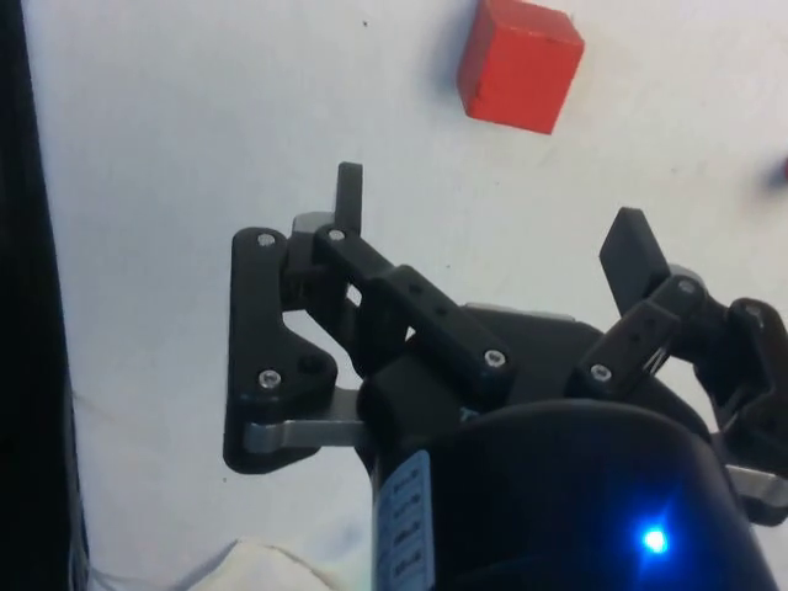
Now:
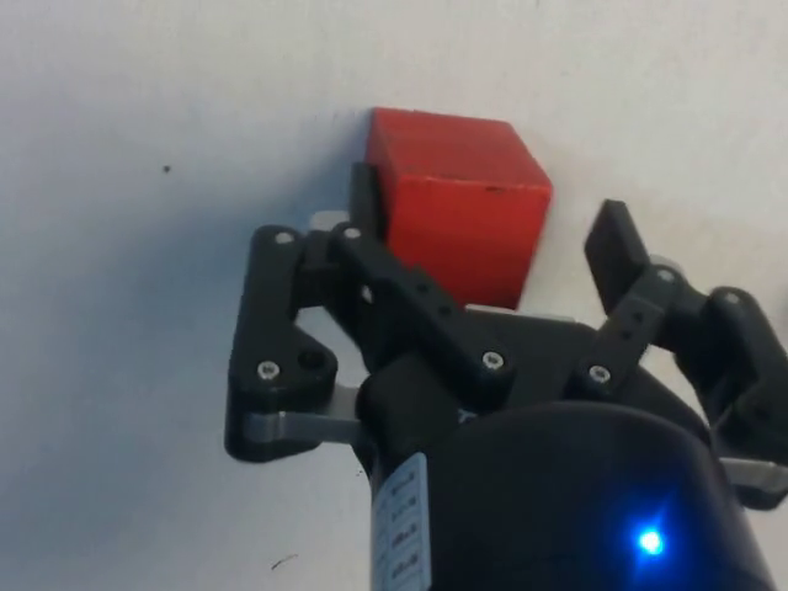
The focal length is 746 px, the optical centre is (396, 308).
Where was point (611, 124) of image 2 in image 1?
[645, 23]
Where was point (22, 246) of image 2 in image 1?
[272, 67]
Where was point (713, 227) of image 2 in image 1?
[709, 105]
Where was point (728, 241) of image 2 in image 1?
[719, 118]
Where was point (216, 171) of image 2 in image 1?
[395, 29]
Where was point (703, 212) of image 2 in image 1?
[703, 93]
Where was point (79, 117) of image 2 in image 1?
out of view
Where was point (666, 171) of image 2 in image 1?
[680, 60]
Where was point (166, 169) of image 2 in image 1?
[366, 24]
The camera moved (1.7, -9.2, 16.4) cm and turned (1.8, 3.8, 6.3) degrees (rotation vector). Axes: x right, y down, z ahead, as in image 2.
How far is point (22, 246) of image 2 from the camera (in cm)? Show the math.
Match in image 1: (272, 67)
Lens distortion: small
With the camera's turn undone = (272, 67) rotated by (-1.8, -3.8, -6.3) degrees = (197, 107)
Shift in x = 197 - 22 = 175 px
Pixels from centre = 197 - 396 = -199 px
Depth = (focal length × move right - pixels from centre × move ahead) / shift = (746 × 1.7 - (-199) × 16.4) / 175 = (1268.2 - (-3263.6)) / 175 = 4531.8 / 175 = 25.9 cm
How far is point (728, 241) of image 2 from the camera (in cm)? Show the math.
Match in image 1: (719, 118)
Lens distortion: small
With the camera's turn undone = (719, 118) rotated by (-1.8, -3.8, -6.3) degrees = (639, 117)
Shift in y = 117 - 241 = -124 px
Pixels from centre = 117 - 308 = -191 px
Depth = (focal length × move down - pixels from centre × move ahead) / shift = (746 × (-9.2) - (-191) × 16.4) / (-124) = (-6863.2 - (-3132.4)) / (-124) = -3730.8 / (-124) = 30.1 cm
